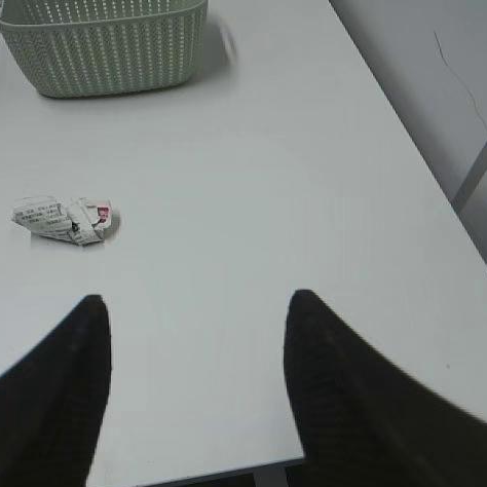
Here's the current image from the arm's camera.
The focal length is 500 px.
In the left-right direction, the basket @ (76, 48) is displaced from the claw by 4 inches to the left.
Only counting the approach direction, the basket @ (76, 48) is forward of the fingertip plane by 16 inches.
